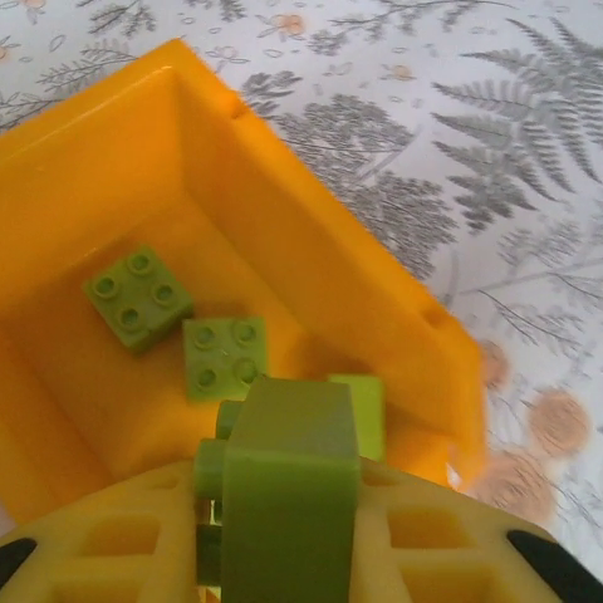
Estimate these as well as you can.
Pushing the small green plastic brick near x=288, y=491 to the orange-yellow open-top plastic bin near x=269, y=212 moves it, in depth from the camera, farther
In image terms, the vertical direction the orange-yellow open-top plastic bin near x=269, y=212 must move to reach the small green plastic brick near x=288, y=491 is down.
